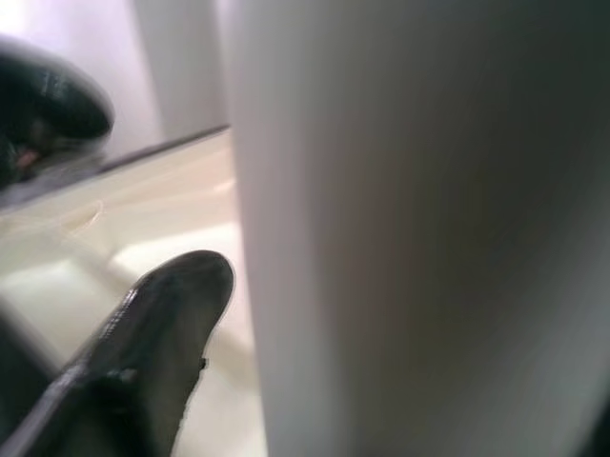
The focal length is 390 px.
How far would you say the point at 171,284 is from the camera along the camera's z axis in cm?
7.0

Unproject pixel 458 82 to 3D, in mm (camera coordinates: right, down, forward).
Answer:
(33, -30, 81)

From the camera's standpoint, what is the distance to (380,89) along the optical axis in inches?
3.57

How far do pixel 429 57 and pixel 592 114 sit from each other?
35 millimetres

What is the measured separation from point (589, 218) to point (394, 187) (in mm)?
44

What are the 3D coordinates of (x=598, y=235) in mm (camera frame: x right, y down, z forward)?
(67, 3, 88)

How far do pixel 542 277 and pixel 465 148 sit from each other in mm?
36

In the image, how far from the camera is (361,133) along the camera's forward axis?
95 mm

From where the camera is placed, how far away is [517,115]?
0.264 feet

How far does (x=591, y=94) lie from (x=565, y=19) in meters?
0.016

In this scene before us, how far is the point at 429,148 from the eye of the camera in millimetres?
86

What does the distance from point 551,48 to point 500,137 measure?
19 millimetres

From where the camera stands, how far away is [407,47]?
85 mm

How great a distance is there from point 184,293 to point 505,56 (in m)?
0.078

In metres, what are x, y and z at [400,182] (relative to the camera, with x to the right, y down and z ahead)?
(0.022, -0.010, 0.090)

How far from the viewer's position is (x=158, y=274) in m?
0.080

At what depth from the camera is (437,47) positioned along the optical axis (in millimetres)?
82

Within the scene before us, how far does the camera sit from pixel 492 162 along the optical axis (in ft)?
0.272
